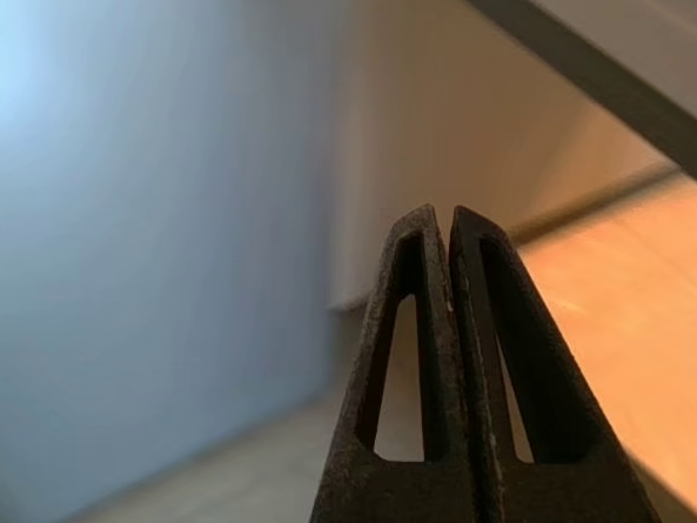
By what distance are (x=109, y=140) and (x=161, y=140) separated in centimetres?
4.8

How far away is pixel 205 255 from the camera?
830 mm

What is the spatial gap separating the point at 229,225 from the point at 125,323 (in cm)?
15.9

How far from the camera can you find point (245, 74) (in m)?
0.71

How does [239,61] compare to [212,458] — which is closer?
[239,61]

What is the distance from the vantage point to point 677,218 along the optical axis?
1.50 metres

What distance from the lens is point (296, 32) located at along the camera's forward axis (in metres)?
0.71

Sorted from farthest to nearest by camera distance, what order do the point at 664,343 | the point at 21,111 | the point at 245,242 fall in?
the point at 664,343, the point at 245,242, the point at 21,111

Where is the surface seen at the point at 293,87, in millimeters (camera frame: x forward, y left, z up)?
(746, 54, 171)

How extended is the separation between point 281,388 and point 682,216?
92.4 centimetres

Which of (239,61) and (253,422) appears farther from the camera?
(253,422)

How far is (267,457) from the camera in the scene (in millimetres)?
1131

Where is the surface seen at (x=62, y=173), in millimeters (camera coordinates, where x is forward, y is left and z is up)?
(677, 252, 78)

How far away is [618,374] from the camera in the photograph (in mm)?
1254

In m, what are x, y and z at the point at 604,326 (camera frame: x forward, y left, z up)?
(1.321, -0.454, -0.114)

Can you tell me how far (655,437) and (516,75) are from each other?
0.61 metres

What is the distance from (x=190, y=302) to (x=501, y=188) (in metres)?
0.54

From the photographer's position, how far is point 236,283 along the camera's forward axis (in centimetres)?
88.8

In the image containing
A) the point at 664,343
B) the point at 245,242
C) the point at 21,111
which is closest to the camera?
the point at 21,111

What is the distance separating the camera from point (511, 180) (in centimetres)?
117.5

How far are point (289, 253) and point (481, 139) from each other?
343 mm

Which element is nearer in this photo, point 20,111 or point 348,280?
point 20,111

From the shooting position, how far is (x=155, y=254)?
794 millimetres
